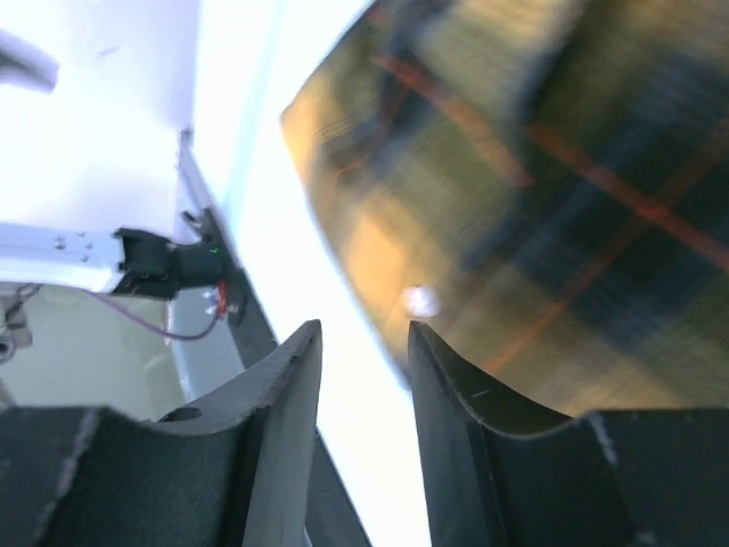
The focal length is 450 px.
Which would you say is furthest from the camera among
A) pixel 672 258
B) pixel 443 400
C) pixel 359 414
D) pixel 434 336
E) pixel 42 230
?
pixel 42 230

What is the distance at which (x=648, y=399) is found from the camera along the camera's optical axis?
7.19 inches

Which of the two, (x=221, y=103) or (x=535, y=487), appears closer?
(x=535, y=487)

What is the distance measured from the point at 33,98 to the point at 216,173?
0.991 ft

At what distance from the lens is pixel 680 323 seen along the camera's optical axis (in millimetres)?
171

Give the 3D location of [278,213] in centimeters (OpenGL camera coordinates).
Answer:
(-9.6, 6.1, -48.6)

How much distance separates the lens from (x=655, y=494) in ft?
0.099

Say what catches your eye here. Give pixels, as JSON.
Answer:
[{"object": "shirt", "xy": [547, 205]}]

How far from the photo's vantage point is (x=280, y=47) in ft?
1.448

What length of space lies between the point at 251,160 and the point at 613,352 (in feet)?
1.494

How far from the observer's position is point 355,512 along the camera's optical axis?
1.338ft

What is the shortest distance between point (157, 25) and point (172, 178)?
0.918 ft

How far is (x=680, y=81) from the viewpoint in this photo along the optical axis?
15.4 cm

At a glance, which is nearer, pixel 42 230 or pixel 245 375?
pixel 245 375

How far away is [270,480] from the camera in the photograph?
72 mm

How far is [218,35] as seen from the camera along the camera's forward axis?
58.8cm

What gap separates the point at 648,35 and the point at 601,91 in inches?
0.86

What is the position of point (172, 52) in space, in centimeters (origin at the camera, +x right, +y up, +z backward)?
(-31.1, 34.6, -71.4)
